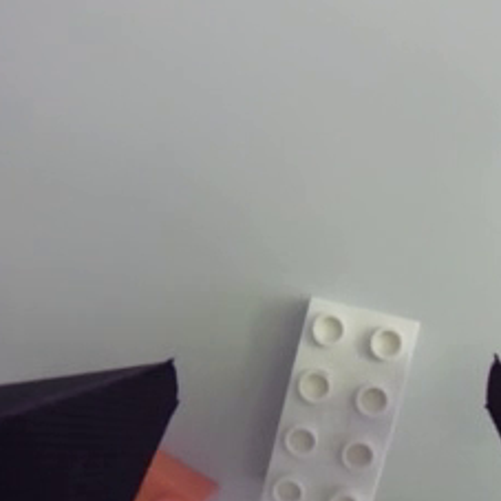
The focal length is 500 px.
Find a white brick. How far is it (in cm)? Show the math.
Location: (340, 416)
Edges: (282, 399), (394, 428)
Apparent size = sqrt((394 - 282)^2 + (428 - 399)^2) = 116 px
Actual size: about 3.4 cm
Distance = focal length * actual size / apparent size = 500 * 3.4 / 116 = 14.7 cm
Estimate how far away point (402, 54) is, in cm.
16.7
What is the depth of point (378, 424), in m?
0.139
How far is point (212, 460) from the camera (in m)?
0.152
